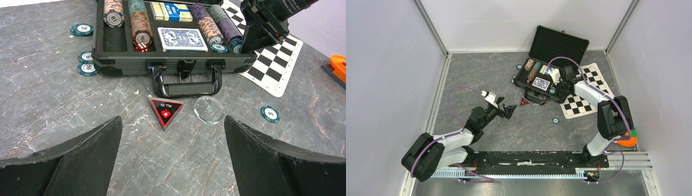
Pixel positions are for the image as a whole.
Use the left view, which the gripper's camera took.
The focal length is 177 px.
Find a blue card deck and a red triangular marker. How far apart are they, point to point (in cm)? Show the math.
Blue card deck: pixel (182, 39), depth ~ 34.9 cm
Red triangular marker: pixel (164, 110), depth ~ 30.4 cm
Gap in the image plane ~ 14.1 cm
Depth gap = 34.9 - 30.4 = 4.5 cm
Distance = sqrt(gap in the image plane**2 + depth gap**2) = sqrt(14.1**2 + 4.5**2) = 14.8 cm
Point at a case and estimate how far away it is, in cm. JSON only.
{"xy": [126, 64], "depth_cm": 30.8}
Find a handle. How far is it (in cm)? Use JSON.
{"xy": [186, 84], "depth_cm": 32.7}
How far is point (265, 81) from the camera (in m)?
0.419
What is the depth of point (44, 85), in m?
0.292
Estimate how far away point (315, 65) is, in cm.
51.6
